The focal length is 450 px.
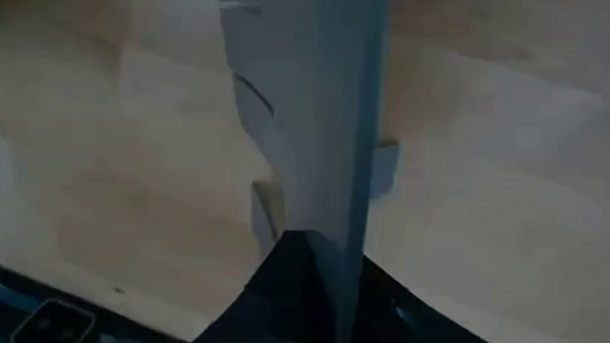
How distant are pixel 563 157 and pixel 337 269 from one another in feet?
0.559

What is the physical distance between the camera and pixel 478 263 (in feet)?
0.774

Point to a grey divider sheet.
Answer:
[311, 86]

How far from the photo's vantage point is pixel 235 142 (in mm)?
225

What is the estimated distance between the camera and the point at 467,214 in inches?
8.88

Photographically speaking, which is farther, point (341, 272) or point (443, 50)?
point (443, 50)

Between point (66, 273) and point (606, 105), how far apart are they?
30.7cm

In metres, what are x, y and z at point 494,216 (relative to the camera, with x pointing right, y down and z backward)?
(0.092, 0.022, -0.224)

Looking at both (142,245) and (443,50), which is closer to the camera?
(443,50)

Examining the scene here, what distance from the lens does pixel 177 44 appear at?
0.208 meters

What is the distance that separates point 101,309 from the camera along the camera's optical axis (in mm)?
284

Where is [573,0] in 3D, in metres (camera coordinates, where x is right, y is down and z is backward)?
(0.105, -0.067, -0.182)

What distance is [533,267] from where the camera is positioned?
0.763ft

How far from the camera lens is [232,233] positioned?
0.248 m

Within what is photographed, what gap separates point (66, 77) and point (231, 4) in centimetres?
9.9

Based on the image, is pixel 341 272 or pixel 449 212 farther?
pixel 449 212

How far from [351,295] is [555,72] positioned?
0.547 feet

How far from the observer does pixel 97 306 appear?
28.5cm
